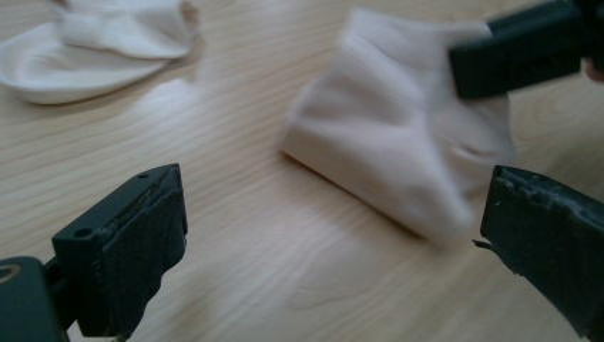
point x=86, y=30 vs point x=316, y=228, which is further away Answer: Probably point x=86, y=30.
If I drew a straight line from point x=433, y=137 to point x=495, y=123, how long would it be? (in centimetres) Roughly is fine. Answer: That's roughly 3 centimetres.
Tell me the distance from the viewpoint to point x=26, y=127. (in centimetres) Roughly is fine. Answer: I'd estimate 15 centimetres.
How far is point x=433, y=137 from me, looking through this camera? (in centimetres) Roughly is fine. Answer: That's 13 centimetres.
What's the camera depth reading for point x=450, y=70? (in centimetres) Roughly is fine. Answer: Looks like 12 centimetres.
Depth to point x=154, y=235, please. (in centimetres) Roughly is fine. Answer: Approximately 7 centimetres.
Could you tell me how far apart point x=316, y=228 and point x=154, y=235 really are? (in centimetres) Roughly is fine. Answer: About 7 centimetres apart.
